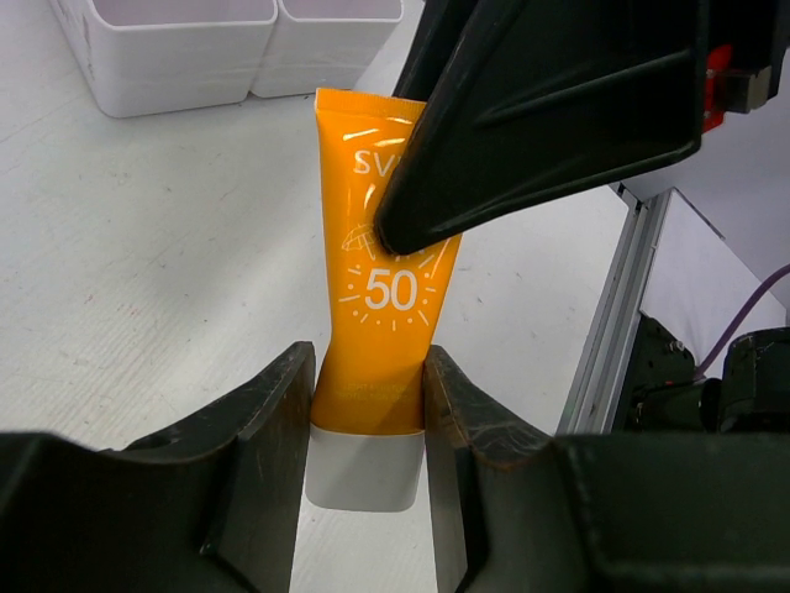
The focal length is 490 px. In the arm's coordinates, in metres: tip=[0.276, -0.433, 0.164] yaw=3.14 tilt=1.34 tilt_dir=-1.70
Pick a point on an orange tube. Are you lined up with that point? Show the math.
Orange tube: pixel (383, 297)
Where the gripper would land if lowered straight down: (368, 355)
Offset right in the image: about -0.010 m (measured in the arm's xy plane; from this camera angle, the point appears right of the landing spot)
Offset up in the image: about 0.006 m
Image right, in the arm's axes = (cos(yaw), sin(yaw)) = (cos(3.14), sin(3.14)) = (-1.000, 0.002)
Image up, in the arm's axes = (-sin(yaw), cos(yaw)) = (-0.002, -1.000)
Move = offset right * image right + offset up * image up = -0.010 * (-1.000, 0.002) + 0.006 * (-0.002, -1.000) = (0.010, -0.006) m
Goal = tip + move = (0.276, -0.433) + (0.010, -0.006) = (0.286, -0.439) m
Length of the move = sqrt(0.010^2 + (-0.006)^2) = 0.012 m
Lined up (within 0.02 m)? 0.012 < 0.02, so yes
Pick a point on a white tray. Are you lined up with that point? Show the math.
White tray: pixel (173, 68)
Where the gripper would land if lowered straight down: (368, 355)
Offset right in the image: about -0.077 m
Offset up in the image: about 0.175 m
Image right, in the arm's axes = (cos(yaw), sin(yaw)) = (cos(3.14), sin(3.14)) = (-1.000, 0.002)
Image up, in the arm's axes = (-sin(yaw), cos(yaw)) = (-0.002, -1.000)
Move = offset right * image right + offset up * image up = -0.077 * (-1.000, 0.002) + 0.175 * (-0.002, -1.000) = (0.077, -0.175) m
Goal = tip + move = (0.276, -0.433) + (0.077, -0.175) = (0.353, -0.608) m
Length of the move = sqrt(0.077^2 + (-0.175)^2) = 0.191 m
Lined up (within 0.02 m)? 0.191 >= 0.02, so no
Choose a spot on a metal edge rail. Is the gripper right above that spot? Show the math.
Metal edge rail: pixel (617, 309)
Where the gripper would land if lowered straight down: (368, 355)
Offset right in the image: about 0.323 m
Offset up in the image: about 0.132 m
Image right, in the arm's axes = (cos(yaw), sin(yaw)) = (cos(3.14), sin(3.14)) = (-1.000, 0.002)
Image up, in the arm's axes = (-sin(yaw), cos(yaw)) = (-0.002, -1.000)
Move = offset right * image right + offset up * image up = 0.323 * (-1.000, 0.002) + 0.132 * (-0.002, -1.000) = (-0.323, -0.131) m
Goal = tip + move = (0.276, -0.433) + (-0.323, -0.131) = (-0.047, -0.564) m
Length of the move = sqrt((-0.323)^2 + (-0.131)^2) = 0.349 m
Lined up (within 0.02 m)? 0.349 >= 0.02, so no
